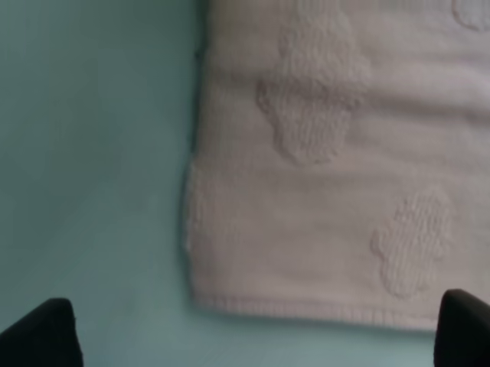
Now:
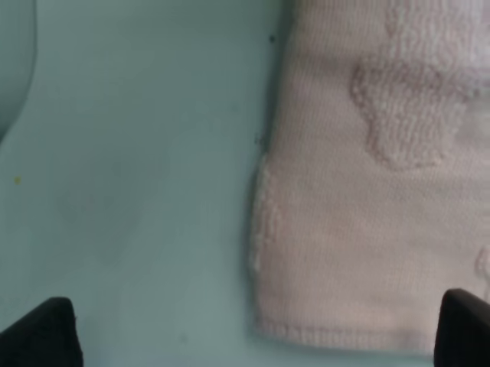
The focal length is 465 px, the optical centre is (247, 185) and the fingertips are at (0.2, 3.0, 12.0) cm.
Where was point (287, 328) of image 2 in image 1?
[215, 299]
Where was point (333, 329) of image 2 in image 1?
[253, 299]
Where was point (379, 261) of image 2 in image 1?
[290, 240]
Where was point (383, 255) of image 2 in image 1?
[294, 236]
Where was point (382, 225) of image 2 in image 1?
[291, 211]
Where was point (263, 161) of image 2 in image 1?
[191, 158]
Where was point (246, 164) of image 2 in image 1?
[178, 158]
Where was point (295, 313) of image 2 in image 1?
[221, 286]
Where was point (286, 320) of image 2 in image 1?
[214, 292]
